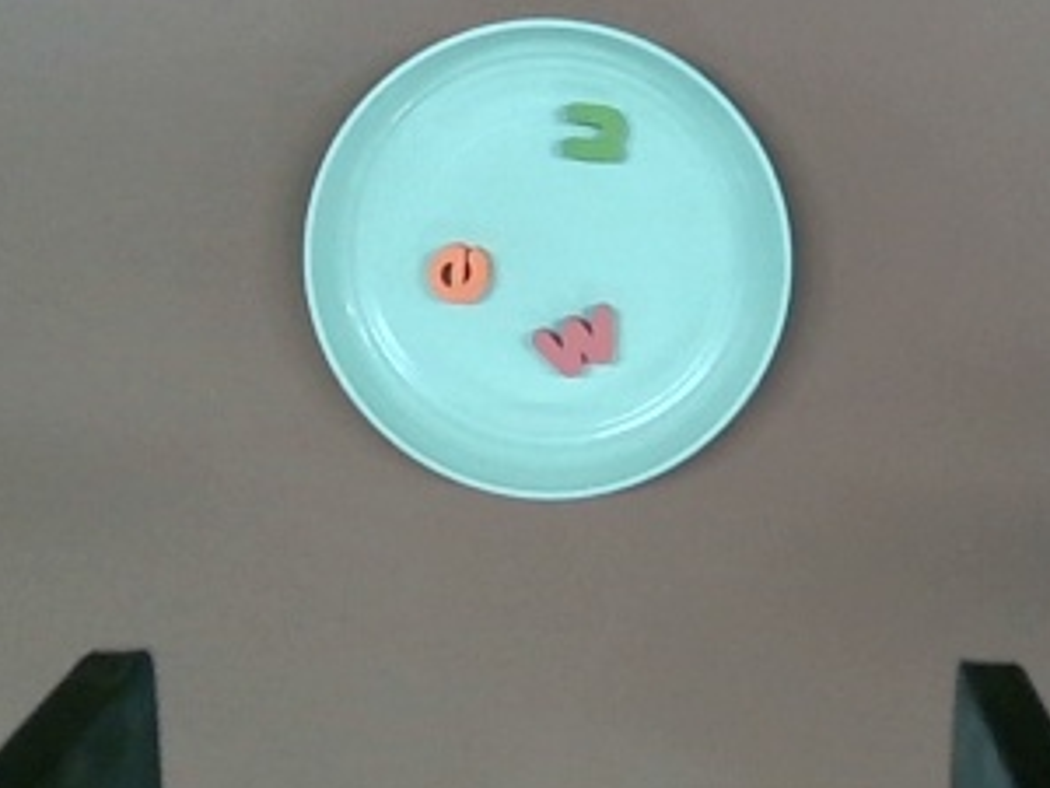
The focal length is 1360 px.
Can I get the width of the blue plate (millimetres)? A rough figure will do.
198 mm

